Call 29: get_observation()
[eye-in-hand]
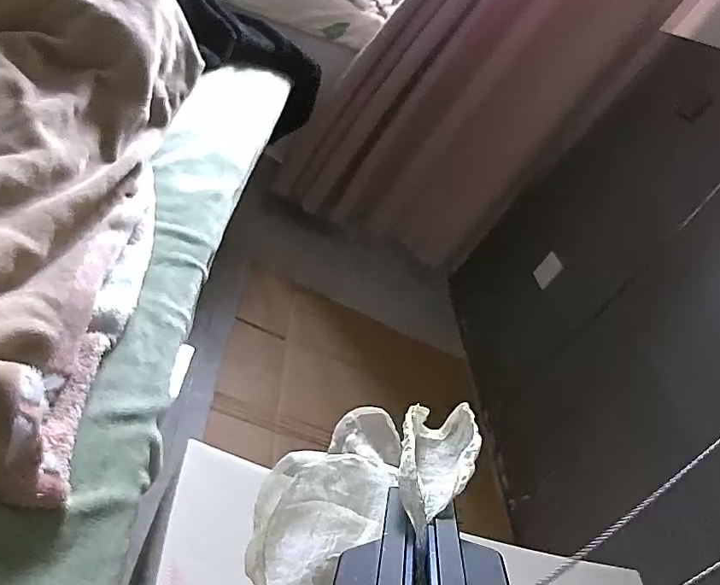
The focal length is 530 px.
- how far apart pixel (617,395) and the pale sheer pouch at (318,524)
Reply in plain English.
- A straight line from pixel (617,395) to the pale sheer pouch at (318,524) would be 101.8cm long.
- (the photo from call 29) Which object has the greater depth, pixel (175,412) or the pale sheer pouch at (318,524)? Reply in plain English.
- Of pixel (175,412) and the pale sheer pouch at (318,524), the more remote from the camera is pixel (175,412).
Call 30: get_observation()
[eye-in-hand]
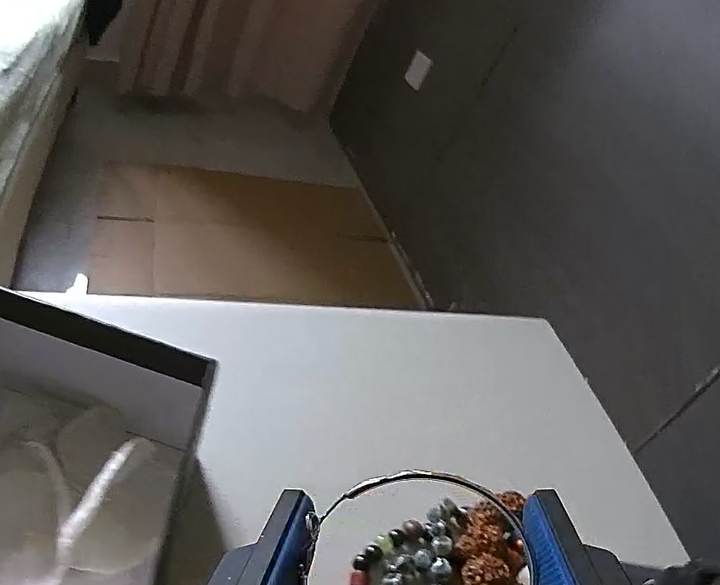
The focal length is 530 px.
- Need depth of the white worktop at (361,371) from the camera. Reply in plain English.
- Measured from the camera, the white worktop at (361,371) is 27.7cm away.
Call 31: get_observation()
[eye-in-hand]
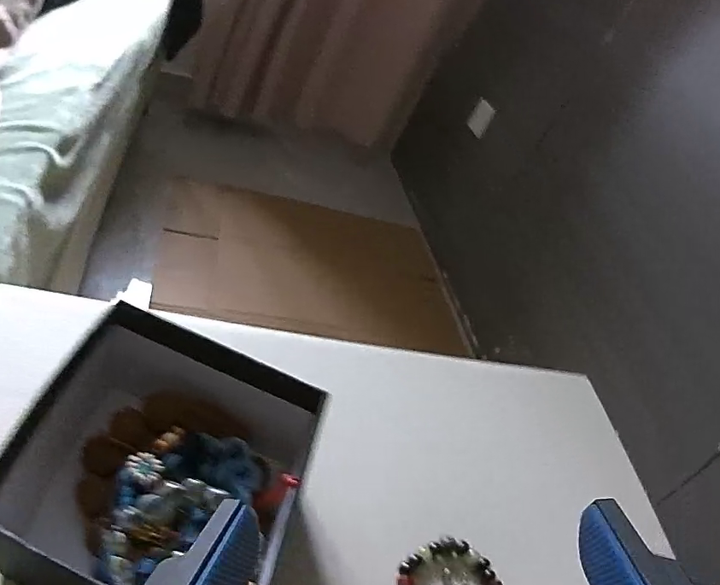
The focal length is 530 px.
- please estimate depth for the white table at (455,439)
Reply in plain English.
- As far as I can tell, the white table at (455,439) is 30.6cm from the camera.
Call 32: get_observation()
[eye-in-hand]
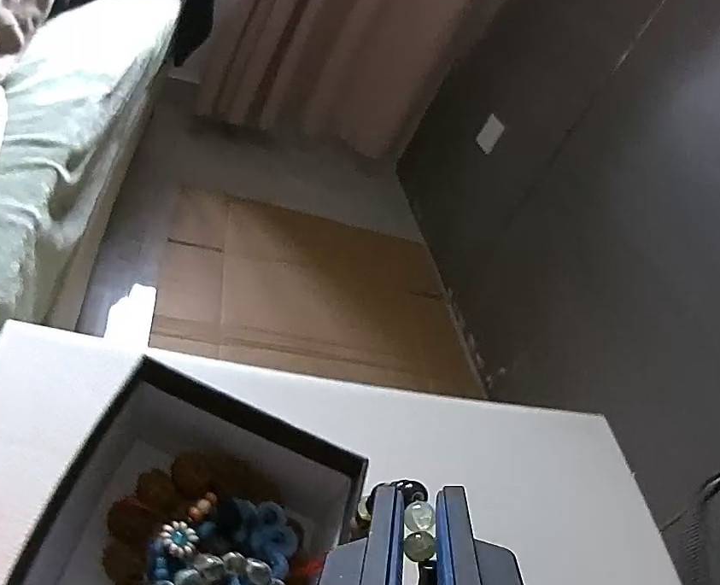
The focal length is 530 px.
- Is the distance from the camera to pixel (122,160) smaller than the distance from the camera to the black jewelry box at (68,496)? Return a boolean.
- false
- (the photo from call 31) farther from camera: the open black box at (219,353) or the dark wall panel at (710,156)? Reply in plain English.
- For the open black box at (219,353) versus the dark wall panel at (710,156), the deeper object is the dark wall panel.
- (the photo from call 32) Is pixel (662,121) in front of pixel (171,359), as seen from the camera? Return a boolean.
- false
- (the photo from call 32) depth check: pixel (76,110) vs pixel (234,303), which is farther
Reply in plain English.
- Given pixel (76,110) and pixel (234,303), the farther one from the lens is pixel (234,303).
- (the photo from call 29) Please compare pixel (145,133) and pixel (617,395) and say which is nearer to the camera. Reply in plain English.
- Between pixel (145,133) and pixel (617,395), the one that comes first in depth is pixel (145,133).
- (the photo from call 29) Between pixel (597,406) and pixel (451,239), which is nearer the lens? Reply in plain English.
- Depth-wise, of pixel (451,239) and pixel (597,406), the nearer is pixel (597,406).
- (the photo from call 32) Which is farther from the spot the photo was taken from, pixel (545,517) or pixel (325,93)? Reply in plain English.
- Of pixel (545,517) and pixel (325,93), the one with the larger depth is pixel (325,93).
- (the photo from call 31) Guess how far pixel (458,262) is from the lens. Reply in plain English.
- Measured from the camera, pixel (458,262) is 127.7cm away.
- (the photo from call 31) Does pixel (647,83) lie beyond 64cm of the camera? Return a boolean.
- true
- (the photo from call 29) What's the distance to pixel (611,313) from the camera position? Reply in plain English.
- Looking through the camera, pixel (611,313) is about 109.2cm away.
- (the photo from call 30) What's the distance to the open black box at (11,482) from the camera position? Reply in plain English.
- The open black box at (11,482) is at a depth of 15.2cm.
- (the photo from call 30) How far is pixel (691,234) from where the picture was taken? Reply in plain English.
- Pixel (691,234) has a depth from the camera of 59.5cm.
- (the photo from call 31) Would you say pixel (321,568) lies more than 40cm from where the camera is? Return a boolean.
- false
